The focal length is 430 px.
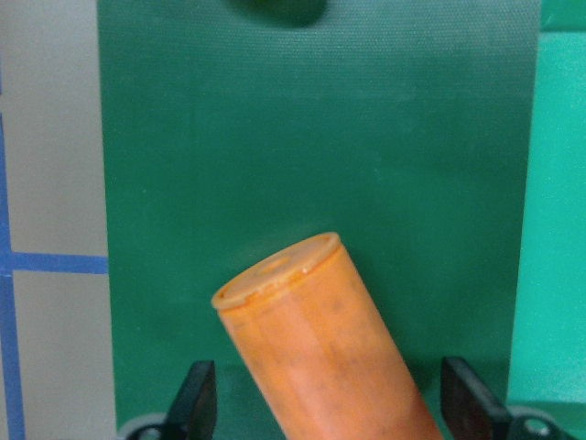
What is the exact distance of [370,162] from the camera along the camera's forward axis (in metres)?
0.148

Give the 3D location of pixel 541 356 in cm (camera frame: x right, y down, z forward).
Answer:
(13.1, 7.2, 22.6)

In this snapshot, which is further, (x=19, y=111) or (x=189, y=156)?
(x=19, y=111)

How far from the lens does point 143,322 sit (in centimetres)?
15.8

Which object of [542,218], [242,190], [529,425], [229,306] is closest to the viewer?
[529,425]

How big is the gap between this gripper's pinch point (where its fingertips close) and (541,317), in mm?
134

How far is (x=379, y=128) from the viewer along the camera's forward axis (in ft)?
0.479

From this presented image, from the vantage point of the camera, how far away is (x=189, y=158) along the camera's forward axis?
149 mm

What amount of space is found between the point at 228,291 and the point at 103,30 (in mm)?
96

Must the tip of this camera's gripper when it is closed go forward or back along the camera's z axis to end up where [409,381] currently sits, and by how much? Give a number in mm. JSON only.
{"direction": "back", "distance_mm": 24}

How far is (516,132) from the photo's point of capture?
5.66 inches

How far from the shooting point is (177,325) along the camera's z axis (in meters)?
0.158

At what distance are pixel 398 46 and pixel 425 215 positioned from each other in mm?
58

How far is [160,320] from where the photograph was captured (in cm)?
15.8

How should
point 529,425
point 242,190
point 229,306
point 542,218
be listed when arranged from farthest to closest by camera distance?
point 542,218, point 242,190, point 229,306, point 529,425

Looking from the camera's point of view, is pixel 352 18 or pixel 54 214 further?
pixel 54 214

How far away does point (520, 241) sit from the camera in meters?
0.149

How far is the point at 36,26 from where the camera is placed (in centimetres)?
21.2

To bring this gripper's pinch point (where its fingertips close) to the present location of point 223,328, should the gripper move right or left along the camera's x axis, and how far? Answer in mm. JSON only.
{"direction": "left", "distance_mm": 38}

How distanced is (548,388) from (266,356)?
182mm

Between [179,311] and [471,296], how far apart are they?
106 mm

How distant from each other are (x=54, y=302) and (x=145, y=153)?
5.28 inches

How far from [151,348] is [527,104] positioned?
0.158m

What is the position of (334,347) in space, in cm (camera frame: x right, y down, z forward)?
(1.1, 3.7, 12.2)

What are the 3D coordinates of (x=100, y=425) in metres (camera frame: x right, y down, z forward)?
(-0.111, 0.118, 0.243)

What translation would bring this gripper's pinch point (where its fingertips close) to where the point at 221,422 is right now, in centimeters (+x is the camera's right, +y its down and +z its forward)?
(-4.0, 2.0, 0.3)
